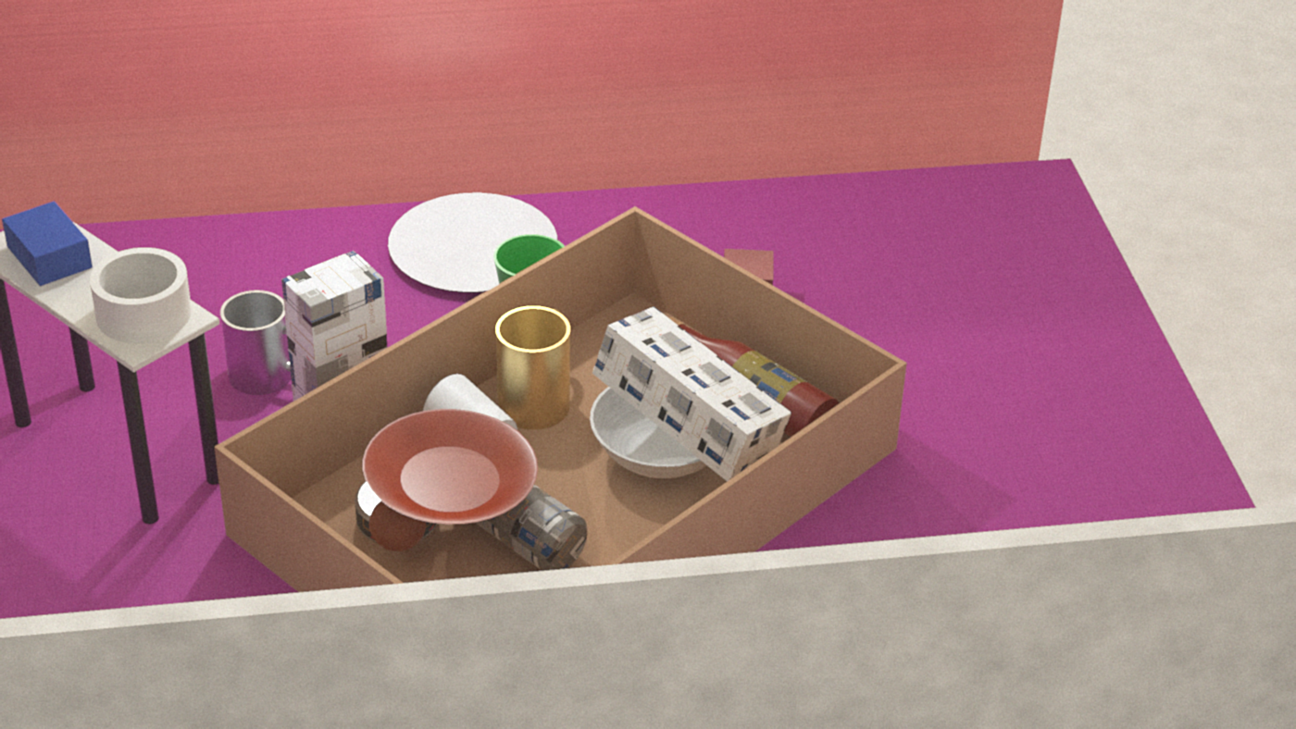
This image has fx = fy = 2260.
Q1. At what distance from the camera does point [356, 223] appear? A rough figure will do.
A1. 2.8 m.

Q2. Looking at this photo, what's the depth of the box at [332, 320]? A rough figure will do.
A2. 2.4 m.

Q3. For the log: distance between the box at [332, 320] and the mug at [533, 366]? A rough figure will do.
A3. 0.2 m.

